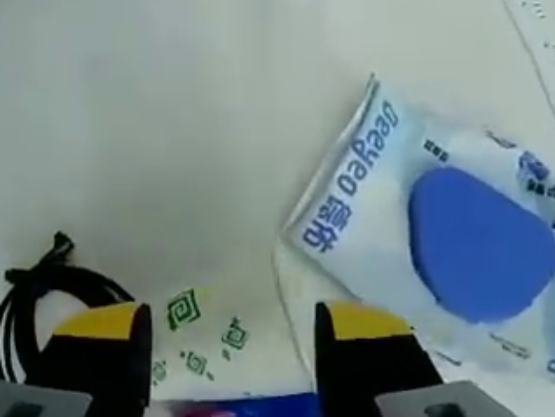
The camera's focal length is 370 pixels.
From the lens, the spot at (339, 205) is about 20 centimeters away.
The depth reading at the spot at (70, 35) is 24 centimeters.
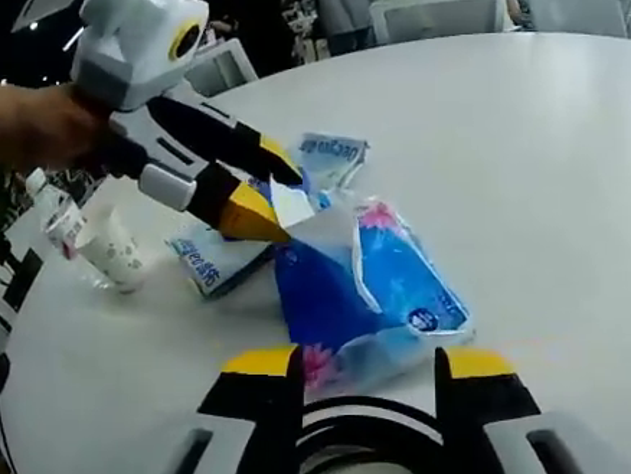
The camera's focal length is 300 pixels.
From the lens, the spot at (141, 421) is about 19 centimeters away.
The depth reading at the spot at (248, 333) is 23 centimeters.
